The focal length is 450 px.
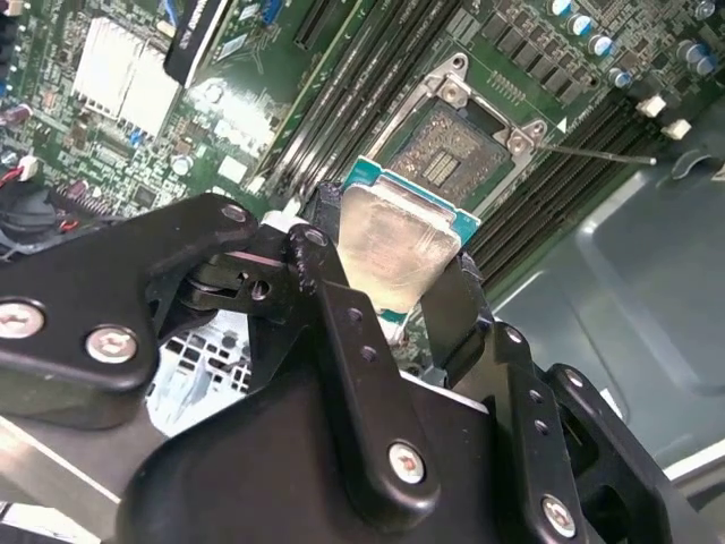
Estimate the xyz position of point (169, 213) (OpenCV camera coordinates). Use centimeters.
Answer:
(-3.9, -1.2, 9.2)

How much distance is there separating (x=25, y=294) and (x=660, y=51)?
26.8 cm

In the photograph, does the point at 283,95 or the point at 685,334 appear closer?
the point at 685,334

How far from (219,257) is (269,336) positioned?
22mm

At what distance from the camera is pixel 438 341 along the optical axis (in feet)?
0.452

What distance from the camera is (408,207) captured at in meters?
0.139

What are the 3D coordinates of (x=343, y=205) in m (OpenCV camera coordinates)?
(-0.005, -0.020, 0.139)

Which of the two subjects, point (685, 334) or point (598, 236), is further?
point (598, 236)

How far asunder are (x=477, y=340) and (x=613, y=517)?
4.8 cm

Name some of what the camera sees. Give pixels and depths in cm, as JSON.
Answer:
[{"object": "cpu", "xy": [395, 237], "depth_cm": 14.4}, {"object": "thin lever rod", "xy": [599, 154], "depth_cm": 24.0}]

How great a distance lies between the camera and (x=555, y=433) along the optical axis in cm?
8.5

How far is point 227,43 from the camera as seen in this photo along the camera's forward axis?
0.540 feet

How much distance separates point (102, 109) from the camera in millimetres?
232

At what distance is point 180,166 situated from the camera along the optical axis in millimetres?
253

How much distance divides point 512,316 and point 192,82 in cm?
22.1

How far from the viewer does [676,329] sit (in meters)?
0.189

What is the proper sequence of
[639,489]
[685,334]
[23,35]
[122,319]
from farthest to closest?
1. [23,35]
2. [685,334]
3. [639,489]
4. [122,319]

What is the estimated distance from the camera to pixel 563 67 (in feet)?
0.716
